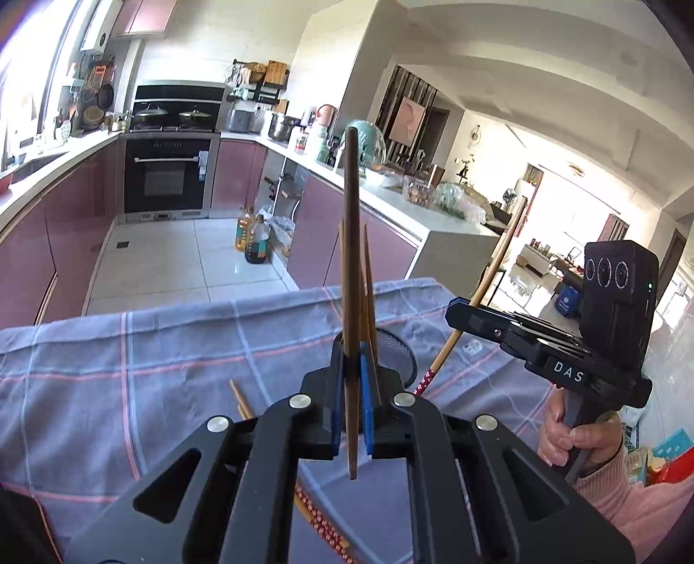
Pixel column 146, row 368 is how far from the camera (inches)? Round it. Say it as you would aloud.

nine inches

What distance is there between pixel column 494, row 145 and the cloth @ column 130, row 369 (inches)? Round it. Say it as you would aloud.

two hundred thirty inches

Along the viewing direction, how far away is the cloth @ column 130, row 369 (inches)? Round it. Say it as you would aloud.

eight inches

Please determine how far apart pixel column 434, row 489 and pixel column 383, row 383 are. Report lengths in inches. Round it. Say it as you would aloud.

two inches

